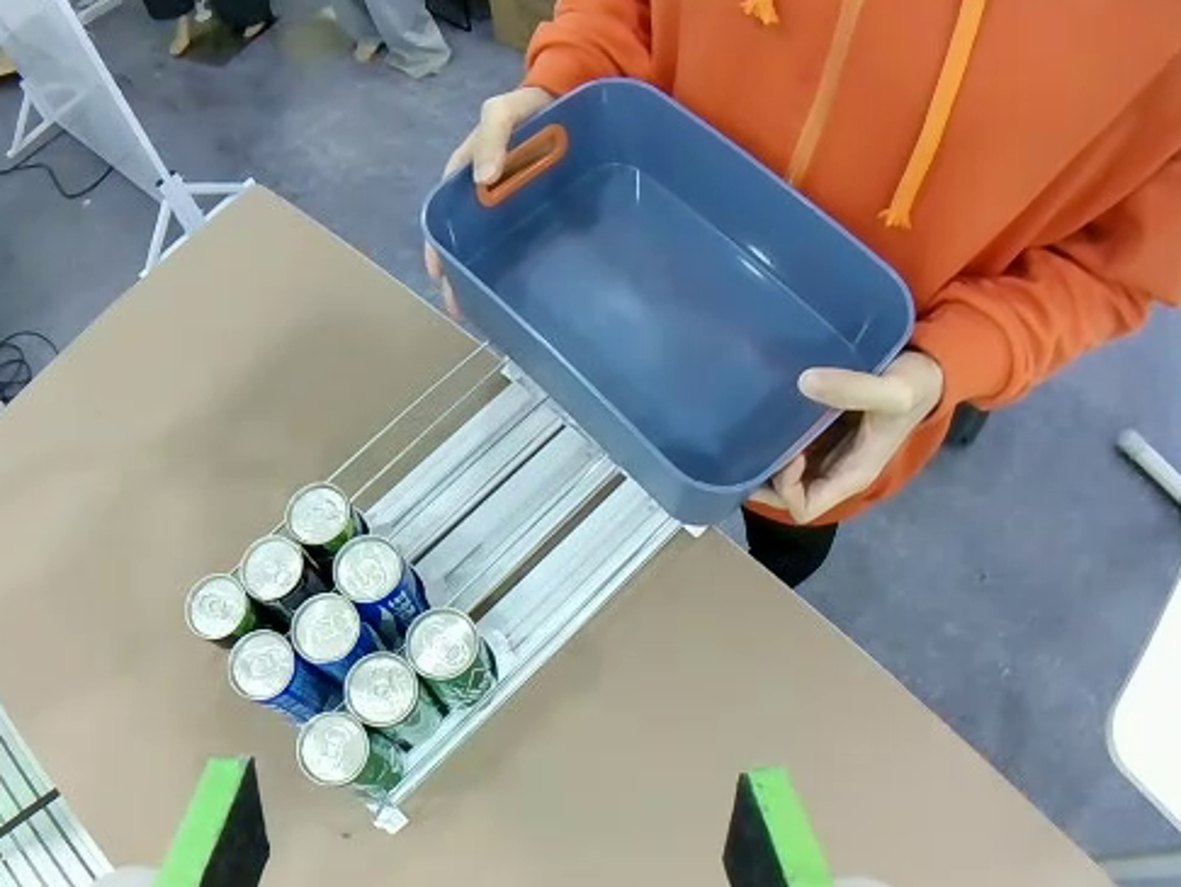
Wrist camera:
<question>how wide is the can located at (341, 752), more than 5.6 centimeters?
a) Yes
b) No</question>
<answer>b)</answer>
